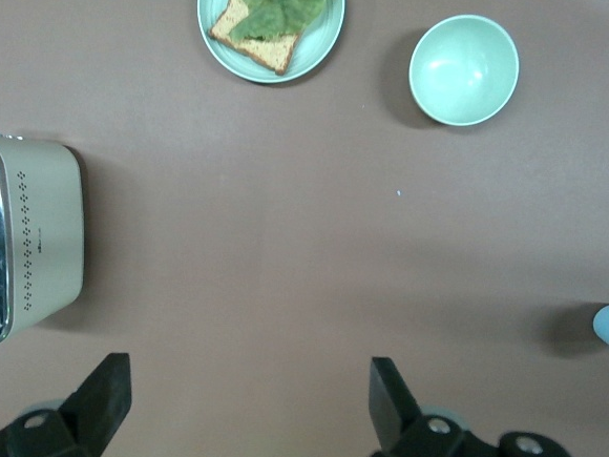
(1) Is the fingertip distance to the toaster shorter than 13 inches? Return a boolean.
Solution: False
